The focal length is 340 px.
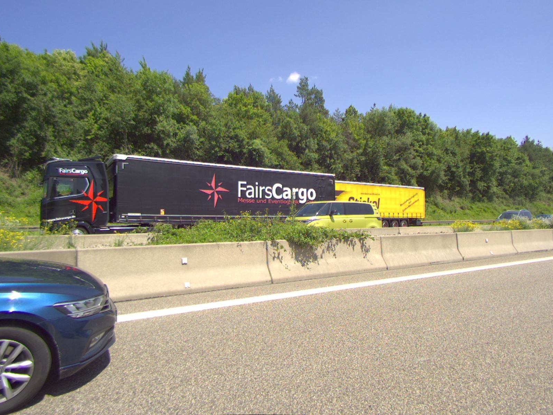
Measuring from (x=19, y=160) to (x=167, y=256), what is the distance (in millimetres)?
32660

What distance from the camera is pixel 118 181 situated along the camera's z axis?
15.4 metres

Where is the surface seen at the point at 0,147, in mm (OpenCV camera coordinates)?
(-25693, -5407, 30496)

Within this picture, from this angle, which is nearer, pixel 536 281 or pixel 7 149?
pixel 536 281

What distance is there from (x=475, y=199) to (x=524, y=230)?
62858mm

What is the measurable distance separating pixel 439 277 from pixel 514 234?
24.9ft

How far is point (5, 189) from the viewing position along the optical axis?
2634 cm

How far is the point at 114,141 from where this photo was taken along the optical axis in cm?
3504

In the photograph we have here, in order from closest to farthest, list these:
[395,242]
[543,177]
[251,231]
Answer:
[251,231], [395,242], [543,177]

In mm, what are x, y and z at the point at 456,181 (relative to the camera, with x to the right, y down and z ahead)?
(32546, -4563, 63652)

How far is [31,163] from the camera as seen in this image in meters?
30.1

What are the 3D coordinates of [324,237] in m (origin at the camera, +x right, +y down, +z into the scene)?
(1.10, 0.65, 7.87)

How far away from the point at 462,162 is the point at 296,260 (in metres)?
67.8

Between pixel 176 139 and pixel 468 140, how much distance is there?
194 feet

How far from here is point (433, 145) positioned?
63460 mm

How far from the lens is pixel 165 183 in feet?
54.8

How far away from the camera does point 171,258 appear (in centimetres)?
597

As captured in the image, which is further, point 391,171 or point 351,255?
point 391,171

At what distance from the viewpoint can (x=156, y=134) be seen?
34.8 meters

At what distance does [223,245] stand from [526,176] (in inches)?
3600

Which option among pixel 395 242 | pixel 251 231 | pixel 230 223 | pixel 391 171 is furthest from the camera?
pixel 391 171

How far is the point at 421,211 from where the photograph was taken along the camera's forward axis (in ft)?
114

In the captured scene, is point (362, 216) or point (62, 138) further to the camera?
point (62, 138)
